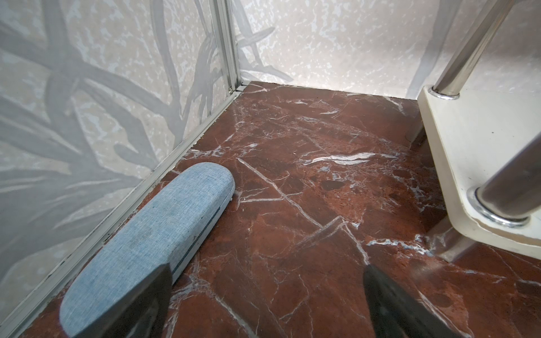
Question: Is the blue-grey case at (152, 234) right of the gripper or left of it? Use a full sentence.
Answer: The side of the gripper that the blue-grey case at (152, 234) is on is the left.

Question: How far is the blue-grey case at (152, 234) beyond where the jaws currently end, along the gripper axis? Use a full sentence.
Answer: The remaining forward travel before the fingers are even with the blue-grey case at (152, 234) is 5.6 centimeters.

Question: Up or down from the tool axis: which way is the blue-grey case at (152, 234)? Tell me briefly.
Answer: Move the gripper down.

